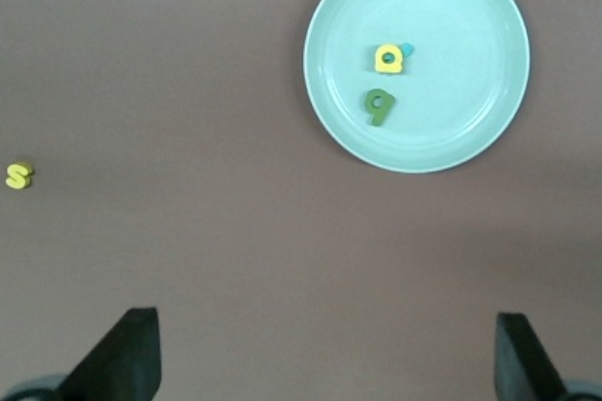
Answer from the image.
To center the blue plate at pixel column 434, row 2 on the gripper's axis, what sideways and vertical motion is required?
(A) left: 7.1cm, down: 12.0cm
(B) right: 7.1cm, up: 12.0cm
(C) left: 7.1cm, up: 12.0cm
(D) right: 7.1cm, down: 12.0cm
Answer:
B
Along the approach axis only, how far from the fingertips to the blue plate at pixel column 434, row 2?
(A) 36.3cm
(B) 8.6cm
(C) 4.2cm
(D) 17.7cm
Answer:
A
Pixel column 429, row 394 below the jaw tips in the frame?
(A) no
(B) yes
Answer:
B
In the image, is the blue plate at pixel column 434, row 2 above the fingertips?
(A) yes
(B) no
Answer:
A
